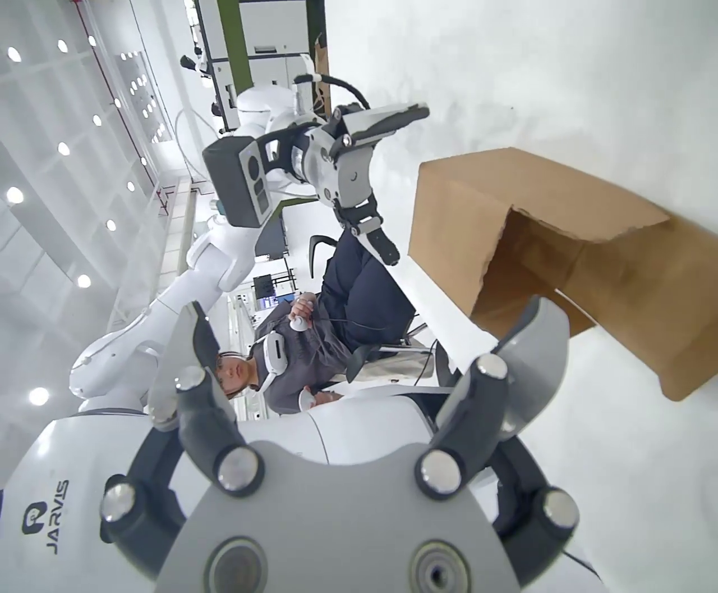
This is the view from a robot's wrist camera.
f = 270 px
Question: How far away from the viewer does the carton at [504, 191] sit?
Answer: approx. 13.4 centimeters

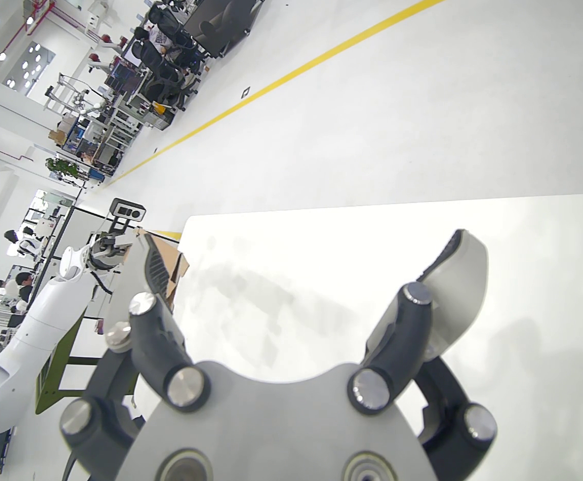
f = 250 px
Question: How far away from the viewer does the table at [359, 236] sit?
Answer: approx. 39.5 centimeters

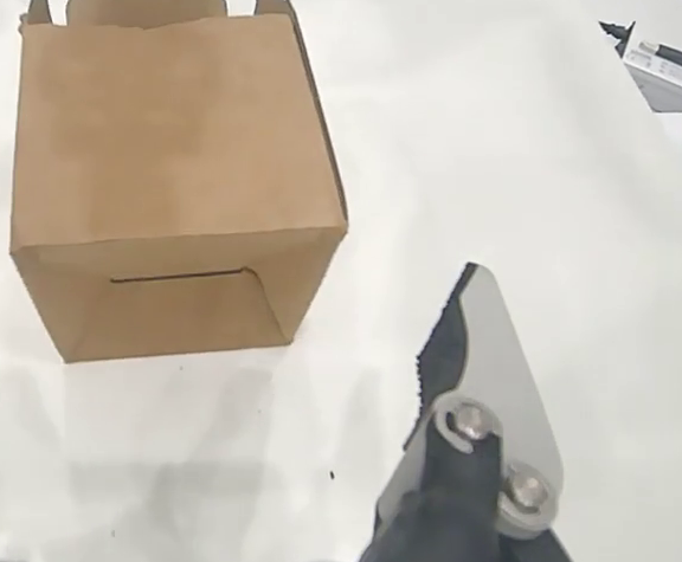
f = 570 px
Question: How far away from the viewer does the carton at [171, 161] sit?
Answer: approx. 12.3 centimeters

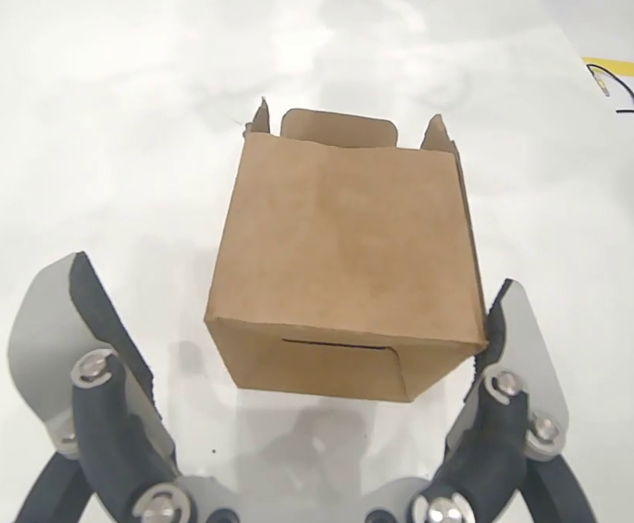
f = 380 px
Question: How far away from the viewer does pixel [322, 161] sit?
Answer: approx. 12.3 centimeters

